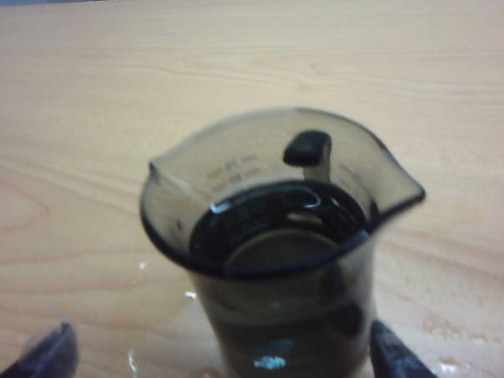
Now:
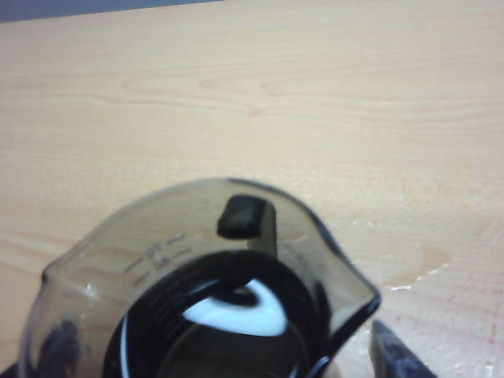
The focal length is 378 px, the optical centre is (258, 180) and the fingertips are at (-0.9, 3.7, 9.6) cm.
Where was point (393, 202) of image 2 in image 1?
[431, 168]
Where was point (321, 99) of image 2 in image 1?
[368, 79]
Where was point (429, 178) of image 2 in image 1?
[466, 150]
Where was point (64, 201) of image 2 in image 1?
[131, 150]
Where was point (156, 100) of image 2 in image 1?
[213, 73]
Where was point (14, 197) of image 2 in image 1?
[86, 144]
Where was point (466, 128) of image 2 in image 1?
out of view
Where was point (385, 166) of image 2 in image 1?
[426, 138]
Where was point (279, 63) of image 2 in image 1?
[328, 46]
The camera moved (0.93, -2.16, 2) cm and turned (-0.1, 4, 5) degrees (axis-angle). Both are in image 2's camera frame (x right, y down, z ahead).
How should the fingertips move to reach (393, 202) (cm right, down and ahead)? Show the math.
Match in image 1: (431, 168)
Lens distortion: small
Without the rotation = (431, 168) rotated by (0.1, -4, -5) degrees = (398, 154)
Disparity in y = 154 - 202 = -48 px
Pixels from centre = 154 - 180 = -26 px
Depth = (focal length · move down - pixels from centre · move ahead) / disparity = (378 · (-2.16) - (-26) · 2) / (-48) = (-816.48 - (-52)) / (-48) = -764.48 / (-48) = 15.9 cm
Right of the camera = (x - centre x) · depth / focal length = (393 - 258) · 15.9 / 378 = 5.7 cm
Down from the camera = (y - centre y) · depth / focal length = (202 - 180) · 15.9 / 378 = 0.9 cm
From the fingertips = (right, down, depth) - fingertips = (5.7, 0.9, 15.9) - (-0.9, 3.7, 9.6) = (6.6, -2.8, 6.3) cm
Between the fingers? no
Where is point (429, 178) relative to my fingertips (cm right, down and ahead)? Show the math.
Match in image 1: (466, 150)
Lens distortion: small
Without the rotation = (466, 150) rotated by (0.1, -4, -5) degrees = (430, 134)
Disparity in y = 134 - 178 = -44 px
Pixels from centre = 134 - 180 = -46 px
Depth = (focal length · move down - pixels from centre · move ahead) / disparity = (378 · (-2.16) - (-46) · 2) / (-44) = (-816.48 - (-92)) / (-44) = -724.48 / (-44) = 16.5 cm
Right of the camera = (x - centre x) · depth / focal length = (429 - 258) · 16.5 / 378 = 7.5 cm
Down from the camera = (y - centre y) · depth / focal length = (178 - 180) · 16.5 / 378 = -0.1 cm
From the fingertips = (right, down, depth) - fingertips = (7.5, -0.1, 16.5) - (-0.9, 3.7, 9.6) = (8.4, -3.8, 6.9) cm
Between the fingers? no
